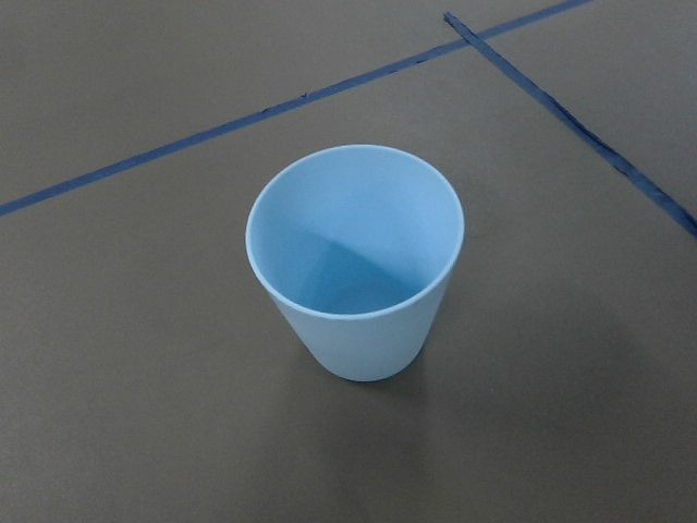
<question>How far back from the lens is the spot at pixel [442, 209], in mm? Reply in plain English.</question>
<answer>Relative to the camera, the spot at pixel [442, 209] sits at a depth of 189 mm.</answer>
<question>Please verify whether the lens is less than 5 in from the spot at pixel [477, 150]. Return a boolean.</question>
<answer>False</answer>
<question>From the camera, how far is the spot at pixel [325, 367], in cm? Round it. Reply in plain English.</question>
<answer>In this image, the depth of the spot at pixel [325, 367] is roughly 24 cm.</answer>
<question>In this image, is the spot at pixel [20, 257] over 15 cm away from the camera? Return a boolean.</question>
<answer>True</answer>
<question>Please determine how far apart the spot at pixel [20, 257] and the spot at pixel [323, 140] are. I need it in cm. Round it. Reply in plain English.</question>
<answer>Taking depth into account, the spot at pixel [20, 257] and the spot at pixel [323, 140] are 19 cm apart.</answer>
